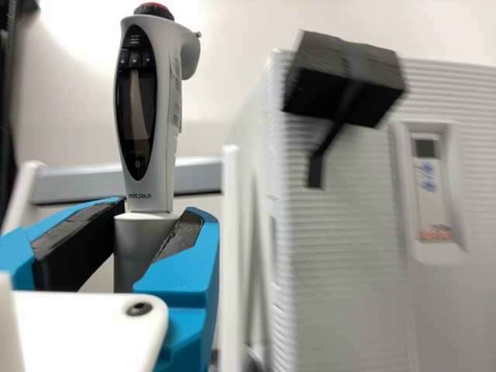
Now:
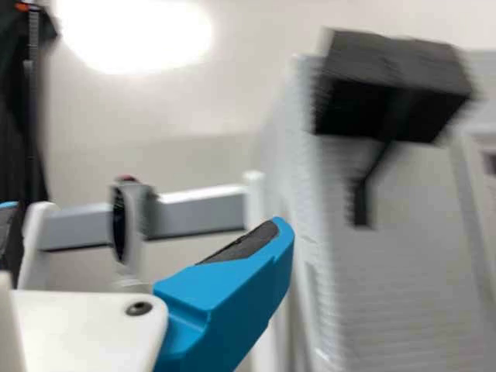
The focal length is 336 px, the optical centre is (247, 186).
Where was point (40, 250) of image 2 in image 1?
[31, 203]
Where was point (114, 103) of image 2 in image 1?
[91, 81]
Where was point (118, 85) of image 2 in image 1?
[96, 64]
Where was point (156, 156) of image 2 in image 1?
hidden
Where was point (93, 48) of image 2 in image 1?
[72, 25]
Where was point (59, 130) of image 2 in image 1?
[32, 104]
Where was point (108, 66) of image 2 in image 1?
[87, 44]
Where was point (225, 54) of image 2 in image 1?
[205, 45]
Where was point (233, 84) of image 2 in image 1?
[212, 74]
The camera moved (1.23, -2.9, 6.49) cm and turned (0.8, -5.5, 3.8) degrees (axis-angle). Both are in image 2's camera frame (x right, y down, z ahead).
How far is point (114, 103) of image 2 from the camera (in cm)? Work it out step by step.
In image 1: (91, 81)
Lens distortion: small
With the camera's turn undone = (91, 81) rotated by (-0.8, 5.5, -3.8) degrees = (123, 99)
Parallax in x = 123 - 114 = 9 px, too small to triangulate
Estimated depth ~ 118.0 cm
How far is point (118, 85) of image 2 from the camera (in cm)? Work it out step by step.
In image 1: (96, 64)
Lens distortion: small
With the camera's turn undone = (96, 64) rotated by (-0.8, 5.5, -3.8) degrees = (127, 83)
Parallax in x = 127 - 118 = 9 px, too small to triangulate
Estimated depth ~ 118.7 cm
